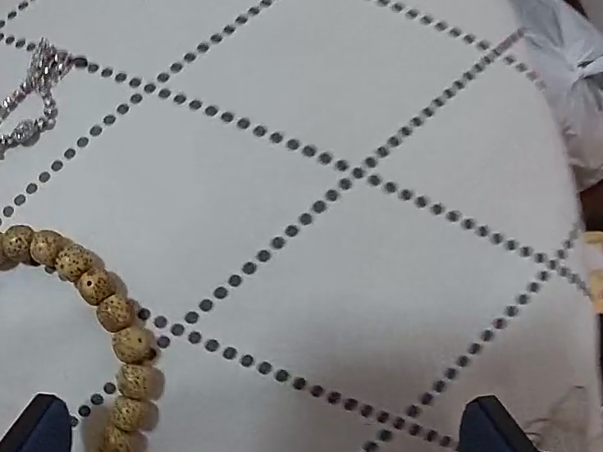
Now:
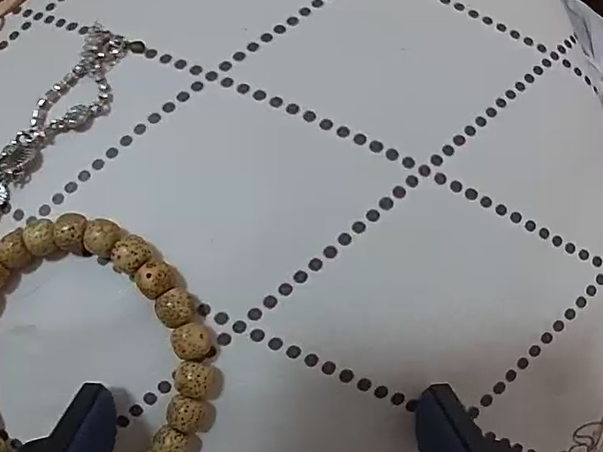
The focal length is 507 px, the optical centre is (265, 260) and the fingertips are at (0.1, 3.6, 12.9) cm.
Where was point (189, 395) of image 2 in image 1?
[130, 396]
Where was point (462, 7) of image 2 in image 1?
[400, 8]
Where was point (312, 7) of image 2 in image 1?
[248, 15]
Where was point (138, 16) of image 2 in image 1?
[83, 31]
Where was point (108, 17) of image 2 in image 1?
[54, 33]
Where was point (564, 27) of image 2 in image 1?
[509, 23]
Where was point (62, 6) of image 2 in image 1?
[11, 23]
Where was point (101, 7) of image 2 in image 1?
[47, 24]
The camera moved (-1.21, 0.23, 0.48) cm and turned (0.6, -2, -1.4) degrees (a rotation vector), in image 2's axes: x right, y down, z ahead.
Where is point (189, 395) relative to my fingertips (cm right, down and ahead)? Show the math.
In image 1: (130, 396)
Lens distortion: too large to triangulate
Estimated depth ≈ 11.5 cm
Right of the camera ≈ -1.8 cm
Down from the camera ≈ 3.2 cm
Offset = (right, down, depth) − fingertips = (-1.8, 3.2, 11.5) − (0.1, 3.6, 12.9) = (-1.9, -0.4, -1.4) cm
Between the fingers? yes
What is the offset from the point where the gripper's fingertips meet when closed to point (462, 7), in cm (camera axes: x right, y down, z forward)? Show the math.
In image 1: (400, 8)
Lens distortion: too large to triangulate
Estimated depth ≈ 13.5 cm
Right of the camera ≈ 6.1 cm
Down from the camera ≈ -7.9 cm
Offset = (right, down, depth) − fingertips = (6.1, -7.9, 13.5) − (0.1, 3.6, 12.9) = (6.0, -11.5, 0.6) cm
Between the fingers? no
